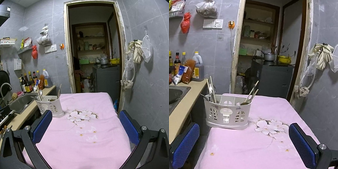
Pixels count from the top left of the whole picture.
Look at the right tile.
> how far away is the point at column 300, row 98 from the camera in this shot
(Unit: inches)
47.2 in.
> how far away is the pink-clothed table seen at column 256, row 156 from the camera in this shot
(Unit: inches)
12.1 in.
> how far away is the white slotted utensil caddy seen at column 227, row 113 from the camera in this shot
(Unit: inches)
15.4 in.
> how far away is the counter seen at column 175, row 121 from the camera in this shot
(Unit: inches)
14.5 in.
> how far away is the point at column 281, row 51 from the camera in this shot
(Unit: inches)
78.1 in.
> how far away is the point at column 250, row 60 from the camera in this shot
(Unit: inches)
87.9 in.
